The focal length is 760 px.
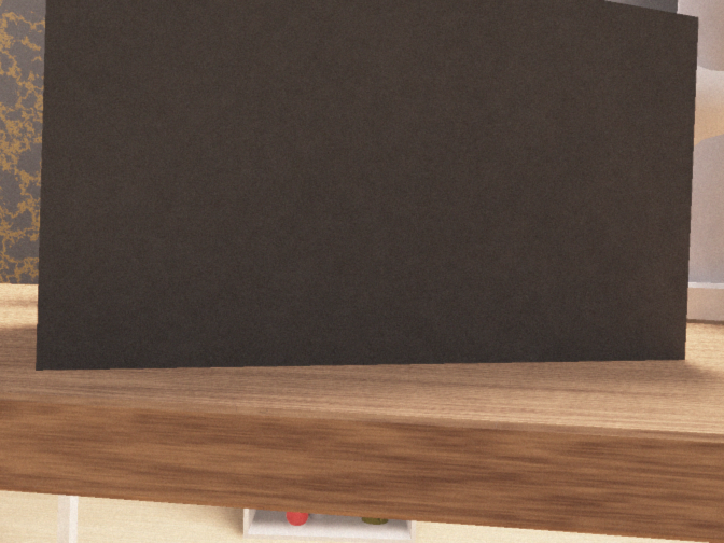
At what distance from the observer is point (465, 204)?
0.33m

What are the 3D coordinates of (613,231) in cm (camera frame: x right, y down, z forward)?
(12.0, -1.9, 36.3)

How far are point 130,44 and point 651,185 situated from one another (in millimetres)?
248

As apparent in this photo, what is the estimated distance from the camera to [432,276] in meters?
0.33

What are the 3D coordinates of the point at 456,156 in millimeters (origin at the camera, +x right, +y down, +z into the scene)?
(41, -50, 332)

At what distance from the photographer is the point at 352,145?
314 mm

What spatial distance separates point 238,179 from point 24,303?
39.9cm

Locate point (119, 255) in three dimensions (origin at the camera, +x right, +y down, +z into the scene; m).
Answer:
(-0.091, -0.006, 0.282)

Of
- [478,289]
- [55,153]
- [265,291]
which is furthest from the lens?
[478,289]

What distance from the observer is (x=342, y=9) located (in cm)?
31.1

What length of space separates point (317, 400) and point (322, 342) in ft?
0.26

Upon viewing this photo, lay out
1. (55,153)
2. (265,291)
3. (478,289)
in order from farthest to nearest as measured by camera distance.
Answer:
(478,289)
(265,291)
(55,153)

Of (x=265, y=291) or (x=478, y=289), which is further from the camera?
(x=478, y=289)

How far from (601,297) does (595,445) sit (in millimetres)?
164

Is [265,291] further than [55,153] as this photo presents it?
Yes

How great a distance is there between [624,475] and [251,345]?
5.92 inches

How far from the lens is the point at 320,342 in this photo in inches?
12.26

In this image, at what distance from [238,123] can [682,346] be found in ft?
0.80

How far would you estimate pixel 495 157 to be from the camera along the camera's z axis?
0.34 metres

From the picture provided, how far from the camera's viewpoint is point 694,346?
1.486 feet

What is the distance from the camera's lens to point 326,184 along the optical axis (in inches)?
12.23

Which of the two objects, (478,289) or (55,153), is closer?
(55,153)

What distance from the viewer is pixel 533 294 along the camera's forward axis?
1.141 feet
